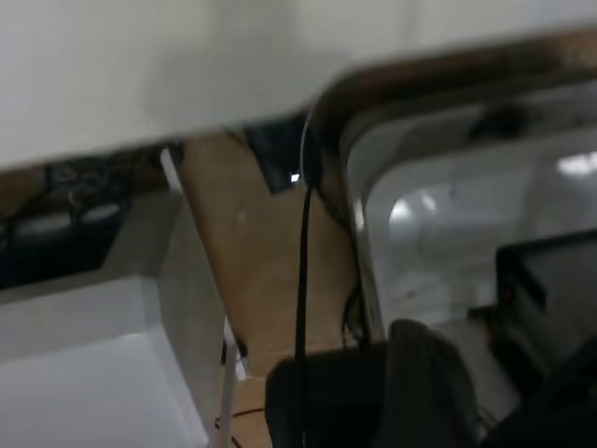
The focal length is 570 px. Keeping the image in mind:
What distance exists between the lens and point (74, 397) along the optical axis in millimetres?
485

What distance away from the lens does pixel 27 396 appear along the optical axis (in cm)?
48.2

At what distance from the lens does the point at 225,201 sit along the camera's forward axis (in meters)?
0.648

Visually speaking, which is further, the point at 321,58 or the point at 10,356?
the point at 10,356

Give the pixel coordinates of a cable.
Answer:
(303, 281)

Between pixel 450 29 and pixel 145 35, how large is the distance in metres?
0.193

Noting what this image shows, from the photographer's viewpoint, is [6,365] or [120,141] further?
[6,365]

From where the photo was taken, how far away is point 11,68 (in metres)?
0.362

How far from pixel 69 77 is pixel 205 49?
88 millimetres

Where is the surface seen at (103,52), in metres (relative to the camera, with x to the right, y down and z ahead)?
(-0.127, -0.112, 0.362)

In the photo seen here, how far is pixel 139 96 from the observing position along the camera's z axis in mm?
375

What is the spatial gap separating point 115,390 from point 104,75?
0.866 ft

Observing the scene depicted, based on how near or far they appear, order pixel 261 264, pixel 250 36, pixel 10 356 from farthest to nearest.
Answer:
1. pixel 261 264
2. pixel 10 356
3. pixel 250 36

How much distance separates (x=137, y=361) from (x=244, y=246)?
23.0cm

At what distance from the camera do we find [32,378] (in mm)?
474

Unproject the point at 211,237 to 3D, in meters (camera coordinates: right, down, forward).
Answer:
(-0.109, 0.008, 0.667)

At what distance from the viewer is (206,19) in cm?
35.7

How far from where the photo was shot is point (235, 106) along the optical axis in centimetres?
38.3
